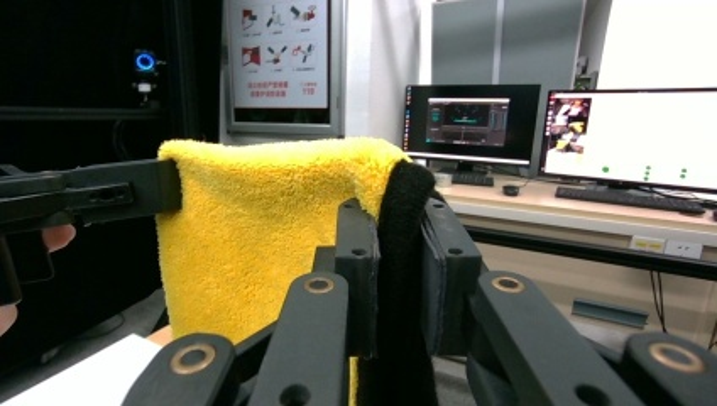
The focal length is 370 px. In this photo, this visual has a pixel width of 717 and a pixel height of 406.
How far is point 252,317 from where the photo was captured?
17.1 cm

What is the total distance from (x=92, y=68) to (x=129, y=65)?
14.3 cm

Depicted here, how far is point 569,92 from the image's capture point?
4.786 feet

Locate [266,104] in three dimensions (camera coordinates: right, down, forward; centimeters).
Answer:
(-41.6, -44.9, 167.2)

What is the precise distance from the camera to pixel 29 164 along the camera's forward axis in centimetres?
120.5

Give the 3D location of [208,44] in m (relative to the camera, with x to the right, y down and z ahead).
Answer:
(-0.589, -0.625, 1.447)

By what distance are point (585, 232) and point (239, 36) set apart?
1.61m

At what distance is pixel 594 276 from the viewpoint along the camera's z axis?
124.9 cm

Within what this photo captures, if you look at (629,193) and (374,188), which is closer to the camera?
(374,188)

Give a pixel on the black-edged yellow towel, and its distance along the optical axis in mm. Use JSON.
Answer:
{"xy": [273, 229], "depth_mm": 157}

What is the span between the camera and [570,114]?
1.47 m

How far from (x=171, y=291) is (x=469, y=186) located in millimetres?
1486

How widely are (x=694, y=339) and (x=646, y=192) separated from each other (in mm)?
542

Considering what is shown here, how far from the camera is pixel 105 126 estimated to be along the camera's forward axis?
1.40m

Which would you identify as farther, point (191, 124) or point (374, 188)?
point (191, 124)

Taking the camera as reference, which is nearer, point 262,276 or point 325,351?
point 325,351

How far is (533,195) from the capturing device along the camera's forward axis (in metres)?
1.41

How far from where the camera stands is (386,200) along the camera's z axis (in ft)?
0.32
